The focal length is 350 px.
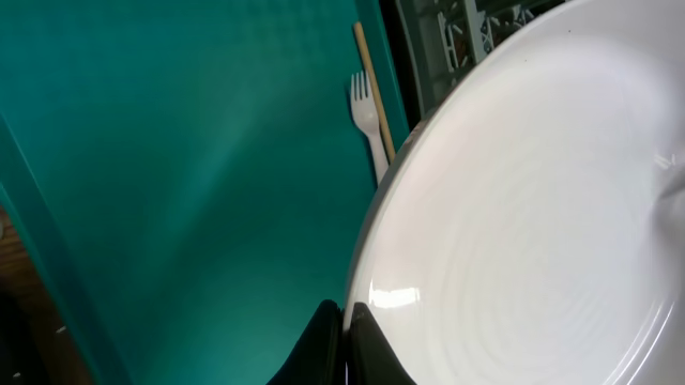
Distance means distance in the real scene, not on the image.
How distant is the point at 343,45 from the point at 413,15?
6.4 centimetres

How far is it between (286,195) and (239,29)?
137 mm

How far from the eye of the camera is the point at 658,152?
0.14 m

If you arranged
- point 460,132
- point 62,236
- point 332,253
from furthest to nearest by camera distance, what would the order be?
point 332,253 > point 62,236 > point 460,132

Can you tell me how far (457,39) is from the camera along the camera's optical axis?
266mm

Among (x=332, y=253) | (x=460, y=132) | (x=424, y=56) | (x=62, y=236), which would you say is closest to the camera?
(x=460, y=132)

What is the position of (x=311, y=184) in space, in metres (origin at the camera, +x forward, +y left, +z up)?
(0.309, 0.028, 0.008)

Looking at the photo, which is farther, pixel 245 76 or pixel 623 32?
pixel 245 76

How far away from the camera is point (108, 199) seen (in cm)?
24.8

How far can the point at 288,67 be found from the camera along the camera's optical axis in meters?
0.29

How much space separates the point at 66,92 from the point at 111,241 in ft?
0.35

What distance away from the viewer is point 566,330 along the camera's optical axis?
0.14m

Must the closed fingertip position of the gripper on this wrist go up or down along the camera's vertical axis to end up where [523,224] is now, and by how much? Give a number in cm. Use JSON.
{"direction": "up", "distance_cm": 2.3}

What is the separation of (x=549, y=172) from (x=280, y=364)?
28.2cm

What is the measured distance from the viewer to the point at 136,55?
0.808 ft

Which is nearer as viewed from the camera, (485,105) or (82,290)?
(485,105)

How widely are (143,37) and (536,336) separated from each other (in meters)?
0.30

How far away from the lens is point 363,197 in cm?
33.0

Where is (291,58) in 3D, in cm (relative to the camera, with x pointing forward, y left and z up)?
(29.0, 4.3, 11.3)

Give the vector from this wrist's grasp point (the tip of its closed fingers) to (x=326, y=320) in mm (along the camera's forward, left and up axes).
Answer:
(-16, 3, 5)

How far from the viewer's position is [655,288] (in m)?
0.15

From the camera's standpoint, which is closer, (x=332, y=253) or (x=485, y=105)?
(x=485, y=105)

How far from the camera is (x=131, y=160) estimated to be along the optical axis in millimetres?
252

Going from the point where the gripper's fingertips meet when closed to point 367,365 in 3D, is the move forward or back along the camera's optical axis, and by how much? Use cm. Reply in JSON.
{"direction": "back", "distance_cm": 3.5}

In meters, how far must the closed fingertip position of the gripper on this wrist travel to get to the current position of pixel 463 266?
0.05

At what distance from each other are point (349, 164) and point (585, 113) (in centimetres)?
21.5

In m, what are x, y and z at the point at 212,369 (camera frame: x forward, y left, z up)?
(0.291, 0.110, -0.148)
